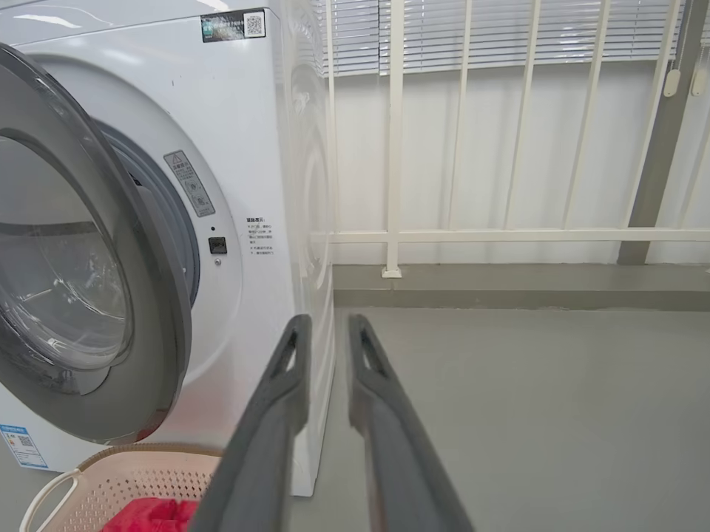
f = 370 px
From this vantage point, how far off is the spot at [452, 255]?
Approx. 136.1cm
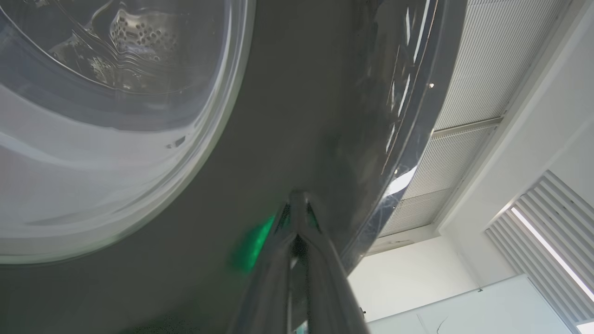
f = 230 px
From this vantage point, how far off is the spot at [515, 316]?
Approx. 114.0cm
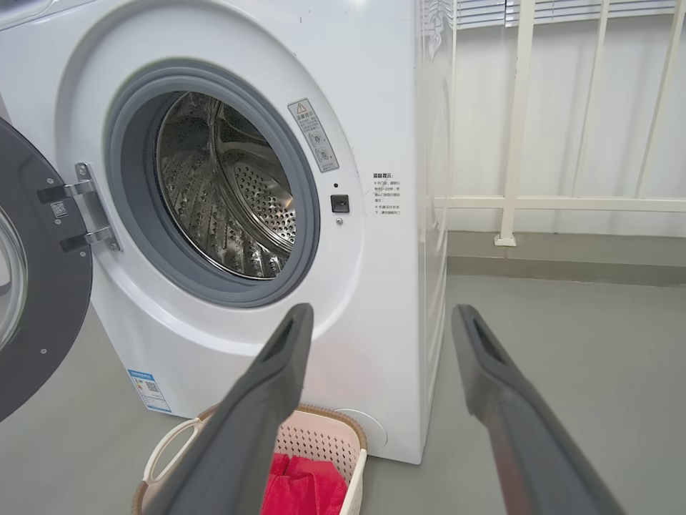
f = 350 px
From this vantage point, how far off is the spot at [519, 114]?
Approx. 92.5cm
